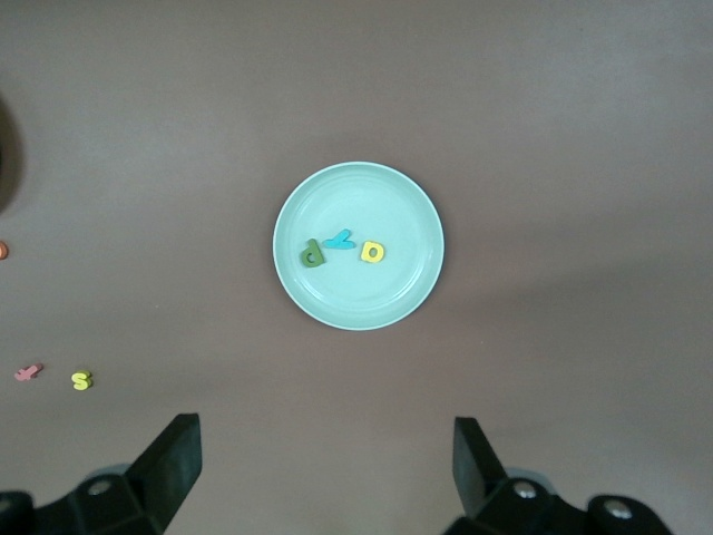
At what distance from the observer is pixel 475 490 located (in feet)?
0.39

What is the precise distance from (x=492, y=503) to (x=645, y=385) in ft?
1.91

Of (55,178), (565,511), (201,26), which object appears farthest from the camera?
(55,178)

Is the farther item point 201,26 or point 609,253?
point 609,253

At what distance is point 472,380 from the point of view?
1.849 feet

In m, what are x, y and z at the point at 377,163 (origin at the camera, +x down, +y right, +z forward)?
(-0.123, 0.021, 0.503)

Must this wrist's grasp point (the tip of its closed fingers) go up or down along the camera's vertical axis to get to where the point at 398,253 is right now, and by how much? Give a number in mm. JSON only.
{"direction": "up", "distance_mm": 79}

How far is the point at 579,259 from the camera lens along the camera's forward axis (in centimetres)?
52.5

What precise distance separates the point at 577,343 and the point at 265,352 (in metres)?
0.40

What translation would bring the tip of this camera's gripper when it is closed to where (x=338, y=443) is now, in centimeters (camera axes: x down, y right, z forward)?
(17.8, -1.8, 42.4)

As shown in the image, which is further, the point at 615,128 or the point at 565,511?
the point at 615,128

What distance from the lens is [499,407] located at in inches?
22.50

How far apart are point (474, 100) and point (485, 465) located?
455mm

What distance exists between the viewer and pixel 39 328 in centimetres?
55.7

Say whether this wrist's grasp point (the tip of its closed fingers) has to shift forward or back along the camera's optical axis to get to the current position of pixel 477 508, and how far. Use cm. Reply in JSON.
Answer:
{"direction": "back", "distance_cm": 4.8}

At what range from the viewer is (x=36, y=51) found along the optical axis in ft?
1.58

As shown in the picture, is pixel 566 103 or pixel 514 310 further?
pixel 514 310

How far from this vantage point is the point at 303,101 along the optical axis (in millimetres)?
490

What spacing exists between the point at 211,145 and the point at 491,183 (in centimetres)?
33.2

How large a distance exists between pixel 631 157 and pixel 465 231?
0.21 meters

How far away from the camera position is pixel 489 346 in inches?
21.75

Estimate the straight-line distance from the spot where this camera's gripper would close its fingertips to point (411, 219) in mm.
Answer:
376

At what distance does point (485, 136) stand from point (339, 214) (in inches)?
7.54

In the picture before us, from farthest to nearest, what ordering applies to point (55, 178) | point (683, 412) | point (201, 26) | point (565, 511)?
point (683, 412) > point (55, 178) > point (201, 26) > point (565, 511)

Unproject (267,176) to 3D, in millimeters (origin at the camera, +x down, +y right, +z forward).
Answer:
(-109, -108, 510)

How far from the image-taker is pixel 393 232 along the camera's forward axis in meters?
0.52

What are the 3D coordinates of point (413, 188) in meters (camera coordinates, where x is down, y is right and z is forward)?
(-0.091, 0.062, 0.488)
